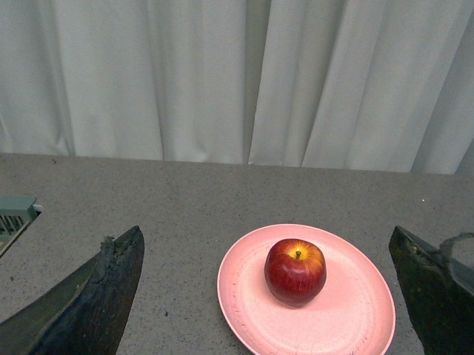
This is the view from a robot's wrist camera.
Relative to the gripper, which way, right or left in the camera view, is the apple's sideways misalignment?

right

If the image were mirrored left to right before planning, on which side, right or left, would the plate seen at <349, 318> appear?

left

